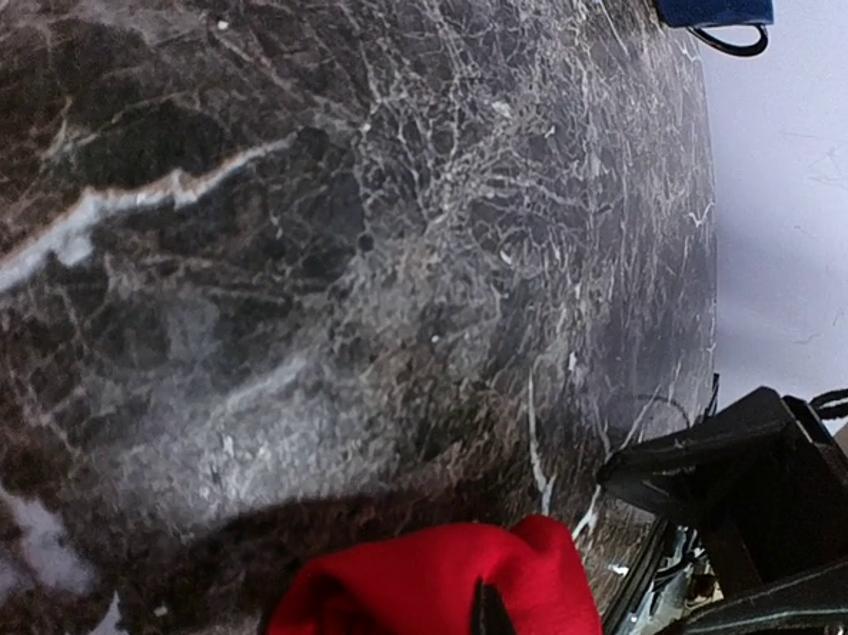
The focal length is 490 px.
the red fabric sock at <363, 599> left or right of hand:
Left.
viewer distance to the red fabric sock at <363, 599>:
7 cm.
